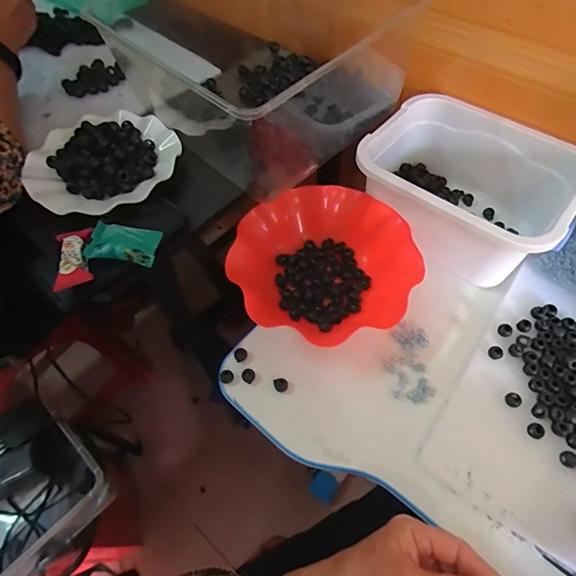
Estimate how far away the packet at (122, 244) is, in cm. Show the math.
Edges: (88, 239), (156, 251)
Real size ≈ 7.2 cm
Size in pixels = √((156 - 88)² + (251 - 239)²) = 69 px
Focal length ≈ 390 px
Depth = focal length · real size / size in pixels = 390 · 7.2 / 69 = 40.7 cm
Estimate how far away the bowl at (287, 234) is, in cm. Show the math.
Edges: (224, 266), (425, 266)
Real size ≈ 25.8 cm
Size in pixels = 425 - 224 = 201 px
Depth = focal length · real size / size in pixels = 390 · 25.8 / 201 = 50.1 cm
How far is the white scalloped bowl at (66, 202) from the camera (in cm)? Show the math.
Edges: (23, 187), (178, 136)
Real size ≈ 20.4 cm
Size in pixels = √((178 - 23)² + (187 - 136)²) = 163 px
Depth = focal length · real size / size in pixels = 390 · 20.4 / 163 = 48.8 cm
